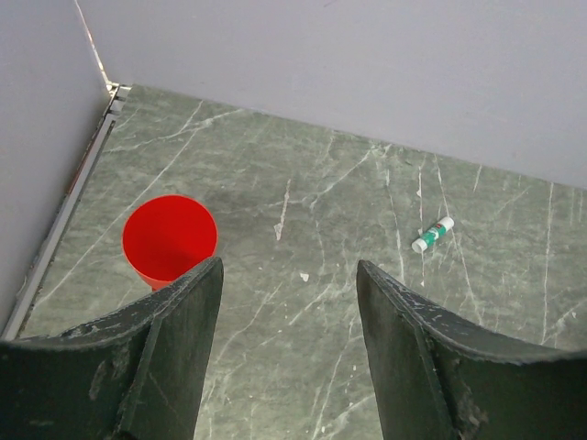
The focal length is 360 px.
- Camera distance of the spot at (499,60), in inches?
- 18.1 inches
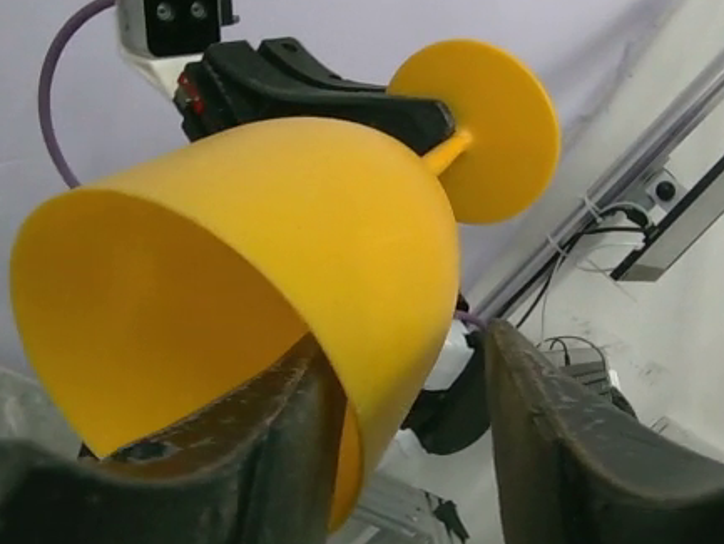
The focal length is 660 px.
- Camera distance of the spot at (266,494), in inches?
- 3.1 inches
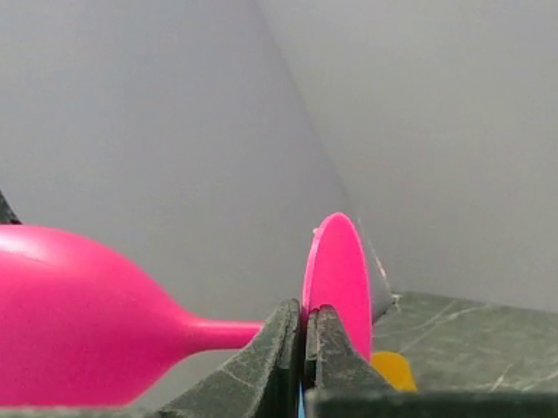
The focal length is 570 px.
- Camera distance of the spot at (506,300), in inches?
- 34.3 inches
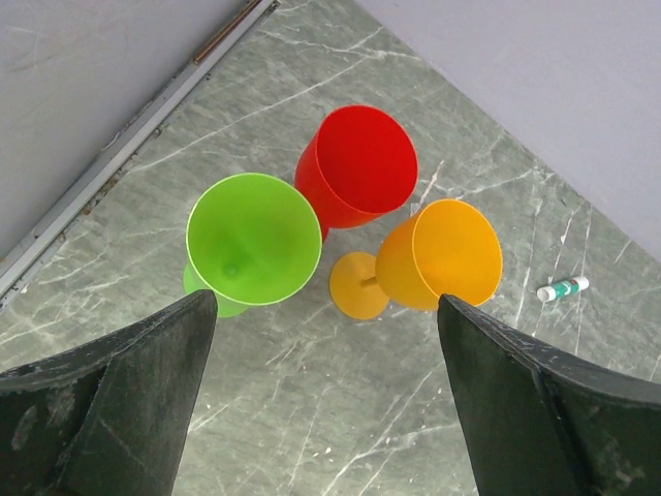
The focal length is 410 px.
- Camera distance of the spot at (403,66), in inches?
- 21.3 inches
